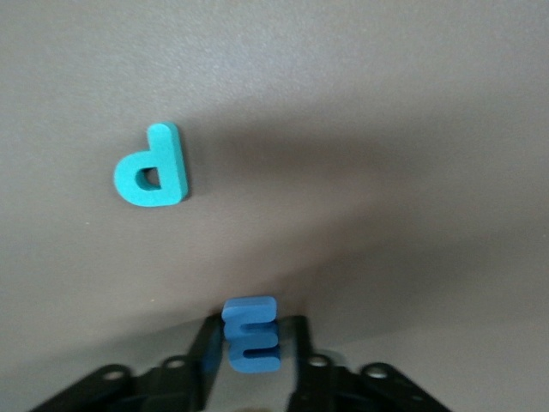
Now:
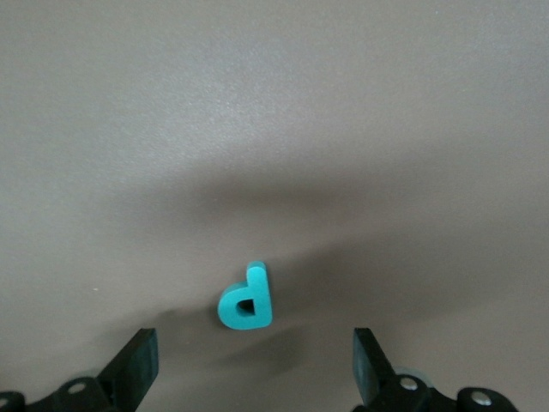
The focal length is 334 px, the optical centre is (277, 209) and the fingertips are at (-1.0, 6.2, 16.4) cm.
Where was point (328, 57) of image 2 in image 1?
out of view
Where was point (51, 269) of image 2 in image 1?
out of view
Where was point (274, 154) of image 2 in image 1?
out of view
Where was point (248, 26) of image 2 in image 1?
out of view
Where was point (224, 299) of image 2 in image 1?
[120, 166]
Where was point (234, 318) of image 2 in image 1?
[134, 191]
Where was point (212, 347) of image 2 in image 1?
[114, 230]
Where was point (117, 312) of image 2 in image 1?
out of view
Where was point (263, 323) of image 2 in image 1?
[172, 199]
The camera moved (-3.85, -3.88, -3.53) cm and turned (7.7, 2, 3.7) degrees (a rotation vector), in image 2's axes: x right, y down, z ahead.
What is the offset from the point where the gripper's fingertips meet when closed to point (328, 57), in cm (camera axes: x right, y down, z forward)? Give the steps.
In image 1: out of view, so can't triangulate
Estimated depth: about 15.2 cm
Right of the camera = (x - centre x) * depth / focal length = (328 - 277) * 15.2 / 334 = 2.3 cm
Down from the camera = (y - centre y) * depth / focal length = (57 - 209) * 15.2 / 334 = -6.9 cm
From the fingertips = (right, down, depth) - fingertips = (2.3, -6.9, 15.2) - (-1.0, 6.2, 16.4) = (3.3, -13.1, -1.2) cm
Between the fingers? no
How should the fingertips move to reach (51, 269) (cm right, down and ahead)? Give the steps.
In image 1: out of view, so can't triangulate
Estimated depth: about 15.8 cm
Right of the camera = (x - centre x) * depth / focal length = (51 - 277) * 15.8 / 334 = -10.7 cm
Down from the camera = (y - centre y) * depth / focal length = (269 - 209) * 15.8 / 334 = 2.8 cm
From the fingertips = (right, down, depth) - fingertips = (-10.7, 2.8, 15.8) - (-1.0, 6.2, 16.4) = (-9.7, -3.4, -0.6) cm
Between the fingers? no
